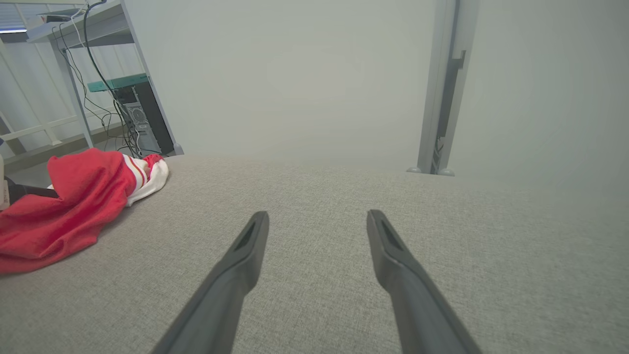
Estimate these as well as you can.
I'm wondering how far the grey post at [442, 88] is from the spot at [309, 159].
A: 390 mm
B: 213 mm

A

I'd like the distance from the camera to the computer at [133, 113].
A: 1530 mm
B: 4121 mm
C: 2511 mm

A

Say the depth of the garment at [73, 196].
A: 249 mm
B: 379 mm

A

Tell me the distance from the camera to the grey post at [442, 88].
A: 909 mm
B: 170 mm
C: 519 mm
D: 297 mm

C

How much further from the camera does the spot at [309, 159] appear to be than the spot at [217, 286]?
A: 2015 mm
B: 1404 mm
C: 979 mm
D: 682 mm

D

The spot at [329, 157] vs the spot at [544, 22]: is the first one farther from the camera?
A: No
B: Yes

B

Is the camera closer to the spot at [580, 91] than to the spot at [62, 107]?
A: Yes
B: No

A

Work out how far the spot at [510, 26] is from the camera's viewpoint.
A: 1612 mm
B: 417 mm
C: 655 mm
D: 1027 mm

B

